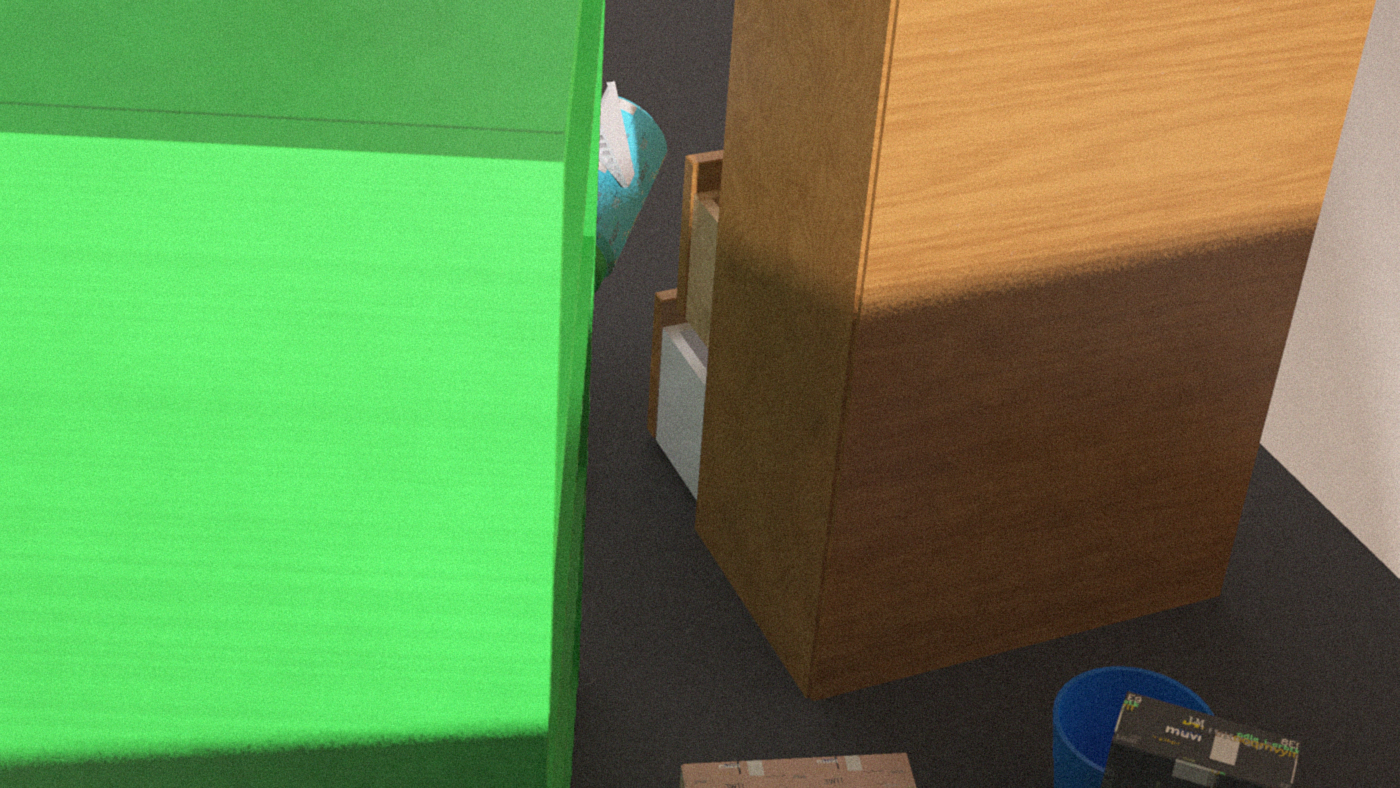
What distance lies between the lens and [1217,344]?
1.261 metres

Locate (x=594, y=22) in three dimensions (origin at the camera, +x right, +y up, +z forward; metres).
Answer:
(-0.048, 0.167, 0.974)

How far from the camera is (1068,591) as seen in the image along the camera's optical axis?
133.4 centimetres

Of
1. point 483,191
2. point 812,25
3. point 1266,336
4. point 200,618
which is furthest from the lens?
point 1266,336

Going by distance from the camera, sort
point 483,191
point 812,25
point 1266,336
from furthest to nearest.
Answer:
point 1266,336, point 812,25, point 483,191

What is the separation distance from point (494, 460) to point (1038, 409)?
0.658 meters

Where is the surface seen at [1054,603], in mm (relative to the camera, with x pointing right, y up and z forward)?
(219, -129, 1335)

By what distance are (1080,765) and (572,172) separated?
483 mm

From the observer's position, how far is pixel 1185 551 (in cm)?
135.9

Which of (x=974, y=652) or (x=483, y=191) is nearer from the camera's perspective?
(x=483, y=191)

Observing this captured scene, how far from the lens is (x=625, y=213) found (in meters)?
1.480

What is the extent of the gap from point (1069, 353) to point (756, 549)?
23.7cm

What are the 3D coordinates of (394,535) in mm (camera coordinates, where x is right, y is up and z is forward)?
(-90, -42, 639)

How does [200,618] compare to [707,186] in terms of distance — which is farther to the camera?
[707,186]

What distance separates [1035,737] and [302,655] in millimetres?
705

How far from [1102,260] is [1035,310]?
0.046m

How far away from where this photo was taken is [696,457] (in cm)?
142.4

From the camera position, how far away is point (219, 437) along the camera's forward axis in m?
0.618

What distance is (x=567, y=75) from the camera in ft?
1.995

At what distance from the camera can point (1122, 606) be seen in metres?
1.364

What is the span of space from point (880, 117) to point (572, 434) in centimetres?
23.6

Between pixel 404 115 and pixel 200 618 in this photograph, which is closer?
pixel 404 115

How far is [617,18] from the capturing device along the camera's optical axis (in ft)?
6.687
